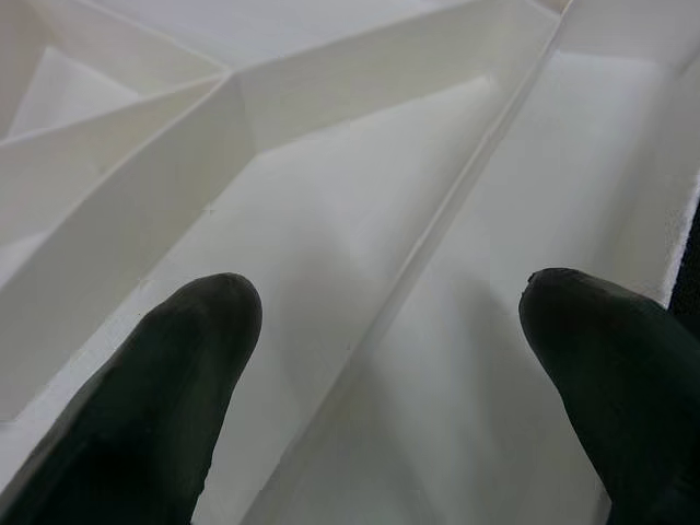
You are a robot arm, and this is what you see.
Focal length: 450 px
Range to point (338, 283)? 14.8 centimeters
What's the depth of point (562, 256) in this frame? 14.8 centimeters
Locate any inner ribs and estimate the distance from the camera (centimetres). (327, 119), 18.6 centimeters
